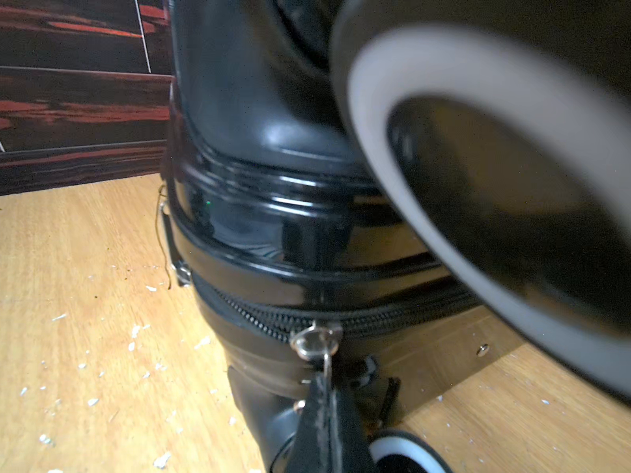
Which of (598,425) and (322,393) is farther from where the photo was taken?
(598,425)

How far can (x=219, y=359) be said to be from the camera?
20.8cm

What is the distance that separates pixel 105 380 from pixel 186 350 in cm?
5.3

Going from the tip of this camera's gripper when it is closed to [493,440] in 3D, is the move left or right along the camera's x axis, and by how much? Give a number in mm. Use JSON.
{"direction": "right", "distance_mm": 115}

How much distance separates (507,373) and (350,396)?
0.205m

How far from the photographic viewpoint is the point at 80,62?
0.431 m

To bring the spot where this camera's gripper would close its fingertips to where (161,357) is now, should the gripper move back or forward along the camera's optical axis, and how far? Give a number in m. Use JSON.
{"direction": "forward", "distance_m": 0.111}

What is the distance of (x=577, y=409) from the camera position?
19.3 centimetres

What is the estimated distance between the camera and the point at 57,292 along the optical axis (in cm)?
25.0

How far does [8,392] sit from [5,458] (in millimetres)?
45

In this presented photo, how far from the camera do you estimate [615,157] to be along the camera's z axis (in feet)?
0.135

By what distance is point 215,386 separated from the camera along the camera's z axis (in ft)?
0.627

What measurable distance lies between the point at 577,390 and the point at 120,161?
2.283ft

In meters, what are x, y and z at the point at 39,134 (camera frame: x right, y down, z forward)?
(-0.448, -0.154, 0.431)

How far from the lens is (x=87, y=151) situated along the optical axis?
47.3cm

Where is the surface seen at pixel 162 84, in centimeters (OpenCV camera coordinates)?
(-29.3, -27.3, 50.9)

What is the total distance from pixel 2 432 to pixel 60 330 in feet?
0.240

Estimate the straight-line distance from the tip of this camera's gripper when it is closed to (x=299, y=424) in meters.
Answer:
0.022

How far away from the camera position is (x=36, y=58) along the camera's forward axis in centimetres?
40.0

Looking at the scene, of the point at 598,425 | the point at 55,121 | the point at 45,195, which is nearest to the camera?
the point at 598,425

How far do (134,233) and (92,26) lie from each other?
0.346m

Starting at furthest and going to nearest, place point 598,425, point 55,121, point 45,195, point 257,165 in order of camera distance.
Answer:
point 55,121 > point 45,195 > point 598,425 > point 257,165

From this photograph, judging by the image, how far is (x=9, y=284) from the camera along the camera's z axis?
0.253m

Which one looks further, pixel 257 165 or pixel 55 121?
pixel 55 121

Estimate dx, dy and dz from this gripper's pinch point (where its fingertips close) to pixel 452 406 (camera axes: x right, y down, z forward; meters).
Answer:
(0.096, 0.062, 0.092)

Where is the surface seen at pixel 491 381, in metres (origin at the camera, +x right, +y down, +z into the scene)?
(0.137, 0.105, 0.205)
